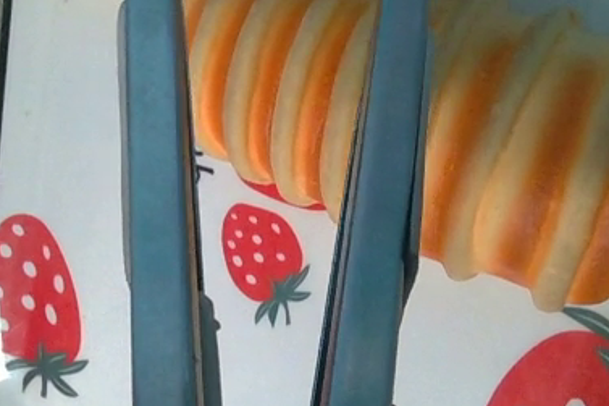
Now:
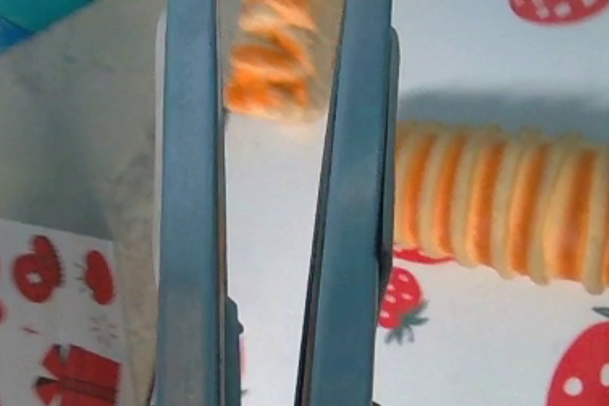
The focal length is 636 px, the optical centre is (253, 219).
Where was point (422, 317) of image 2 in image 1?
[301, 291]
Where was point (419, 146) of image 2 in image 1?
[269, 33]
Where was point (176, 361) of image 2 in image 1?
moved
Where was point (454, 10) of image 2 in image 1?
out of view
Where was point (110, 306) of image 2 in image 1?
out of view
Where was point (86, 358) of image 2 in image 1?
out of view
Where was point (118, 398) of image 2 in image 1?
out of view
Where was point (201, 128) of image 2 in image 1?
moved
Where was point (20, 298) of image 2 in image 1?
out of view
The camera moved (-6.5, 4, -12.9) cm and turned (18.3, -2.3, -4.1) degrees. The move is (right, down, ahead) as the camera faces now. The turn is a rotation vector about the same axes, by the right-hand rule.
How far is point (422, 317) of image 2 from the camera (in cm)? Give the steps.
In image 1: (301, 291)
Lens distortion: small
Corrected for the turn = (301, 291) rotated by (-18.3, 2.3, 4.1) degrees = (319, 518)
Disparity in y = 518 - 317 = 201 px
Pixels from centre = 518 - 219 = 299 px
Depth = (focal length · move down - pixels from centre · move ahead) / disparity = (636 · 4 - 299 · (-12.9)) / 201 = (2544 - (-3857.1)) / 201 = 6401.1 / 201 = 31.8 cm
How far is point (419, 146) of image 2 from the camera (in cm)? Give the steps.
In image 1: (269, 33)
Lens distortion: small
Corrected for the turn = (269, 33) rotated by (-18.3, 2.3, 4.1) degrees = (299, 243)
Disparity in x = 299 - 419 = -120 px
Pixels from centre = 299 - 253 = 46 px
Depth = (focal length · move right - pixels from centre · move ahead) / disparity = (636 · (-6.5) - 46 · (-12.9)) / (-120) = (-4134 - (-593.4)) / (-120) = -3540.6 / (-120) = 29.5 cm
